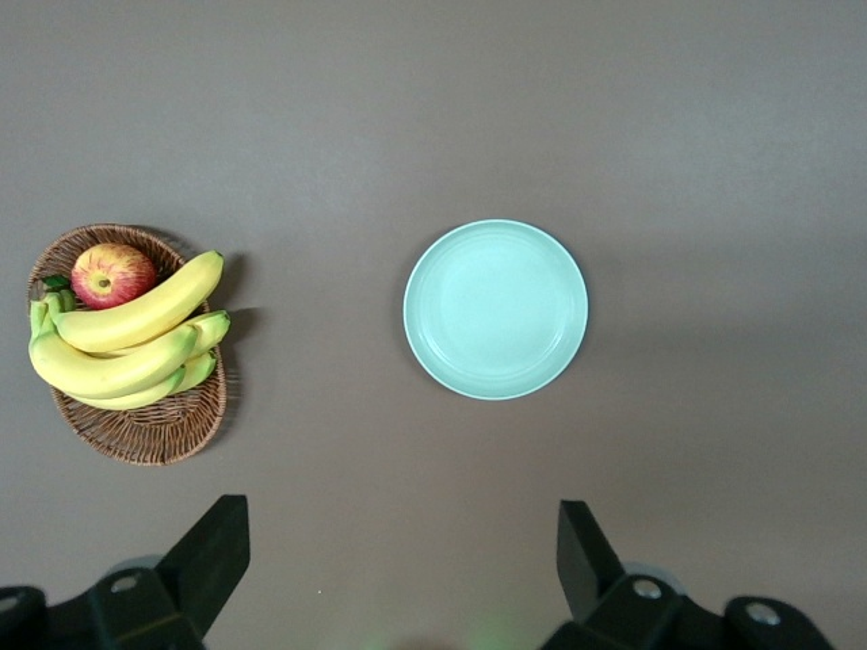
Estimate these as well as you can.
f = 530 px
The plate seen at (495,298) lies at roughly 23.0 inches from the camera.
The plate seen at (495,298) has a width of 7.8 inches.
